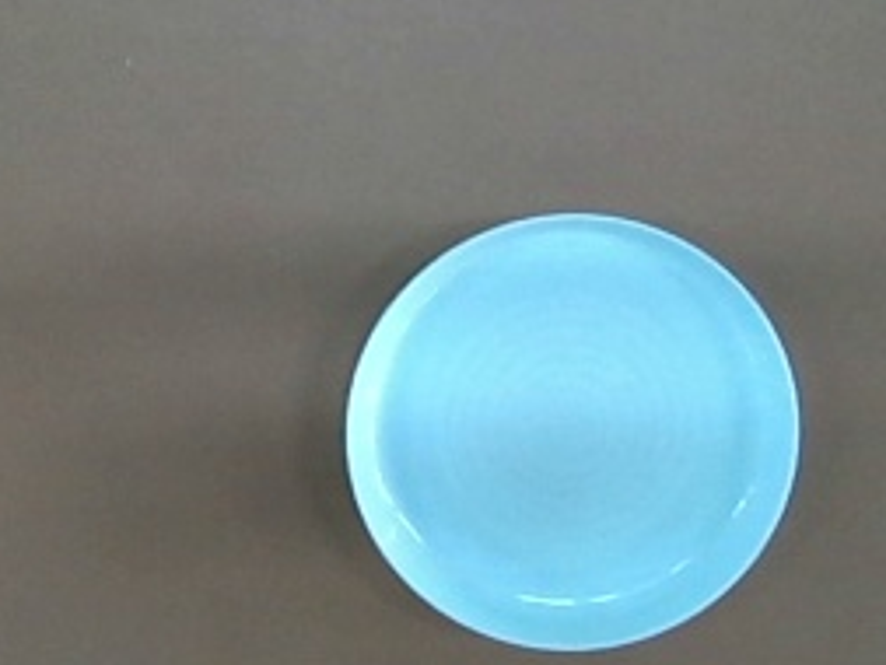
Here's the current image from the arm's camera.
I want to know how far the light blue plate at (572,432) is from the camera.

567 mm

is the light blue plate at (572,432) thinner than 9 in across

yes

